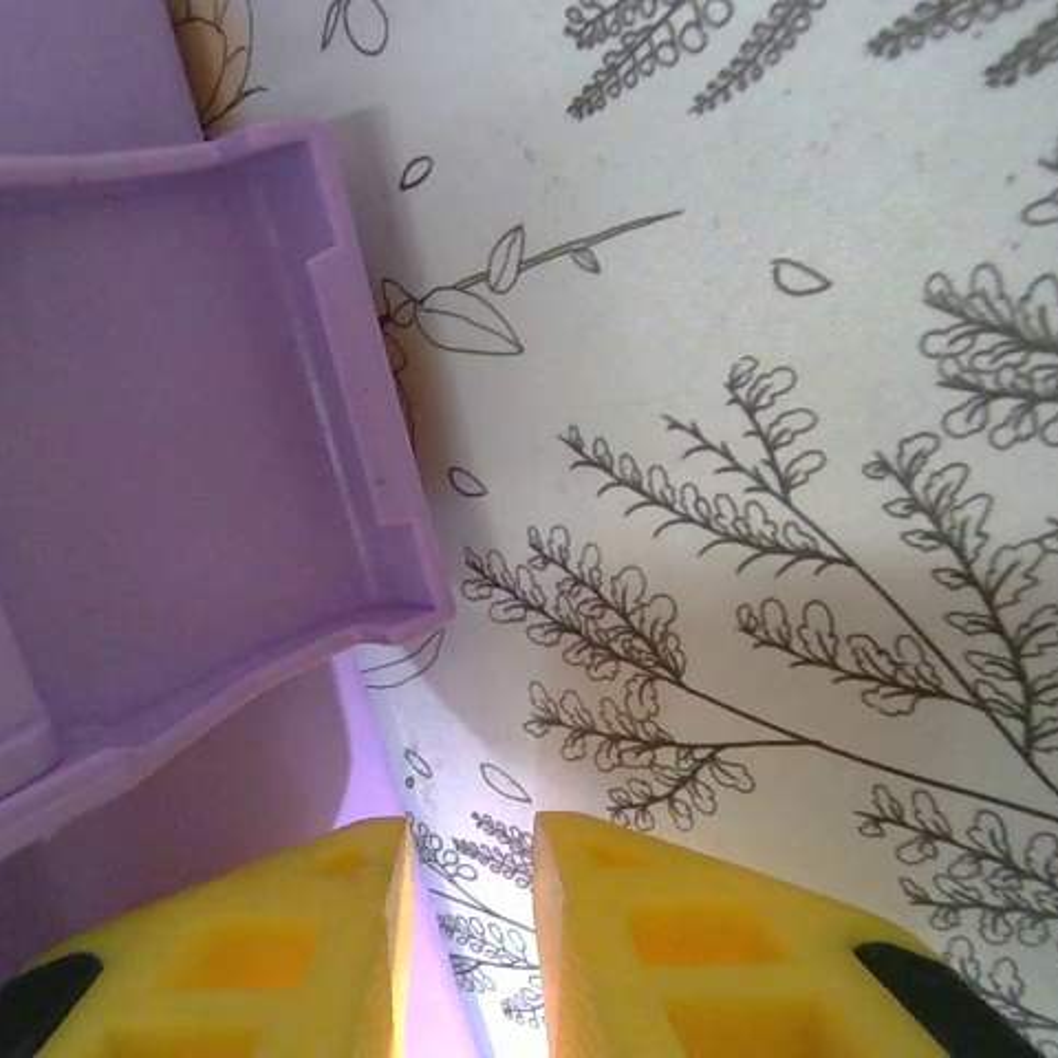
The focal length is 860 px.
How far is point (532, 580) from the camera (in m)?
0.09
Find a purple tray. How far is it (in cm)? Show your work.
Location: (87, 486)
Edge pixels: (53, 157), (103, 803)
Apparent span = sqrt((103 - 53)^2 + (803 - 157)^2) = 648 px
Real span ≈ 4.8 cm
Depth = focal length * real span / apparent span = 860 * 4.8 / 648 = 6.4 cm
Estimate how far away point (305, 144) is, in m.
0.08
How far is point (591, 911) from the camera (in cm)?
6.9
